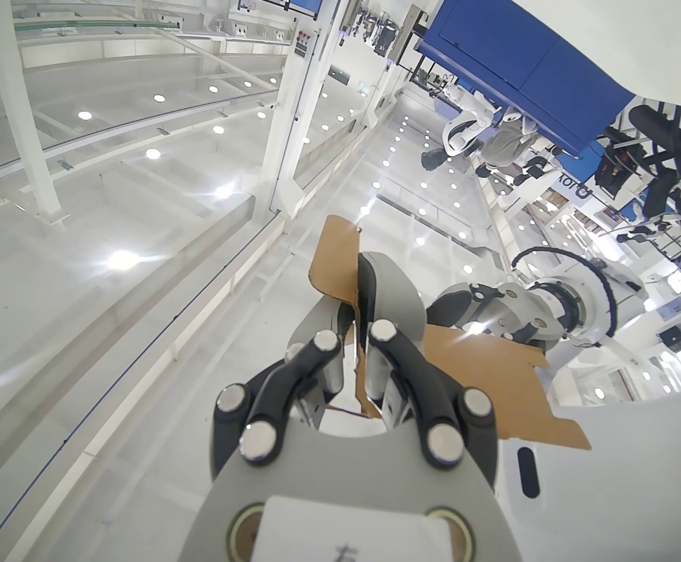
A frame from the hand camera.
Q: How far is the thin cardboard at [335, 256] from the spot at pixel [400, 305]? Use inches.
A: around 1.7 inches
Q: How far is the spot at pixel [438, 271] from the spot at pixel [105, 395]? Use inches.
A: around 208.4 inches
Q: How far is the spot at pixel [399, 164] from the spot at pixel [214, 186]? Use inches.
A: around 189.6 inches
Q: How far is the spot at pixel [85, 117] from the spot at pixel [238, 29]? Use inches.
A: around 150.2 inches
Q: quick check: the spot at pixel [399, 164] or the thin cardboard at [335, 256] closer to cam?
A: the thin cardboard at [335, 256]
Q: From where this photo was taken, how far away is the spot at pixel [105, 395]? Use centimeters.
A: around 226.9 centimeters
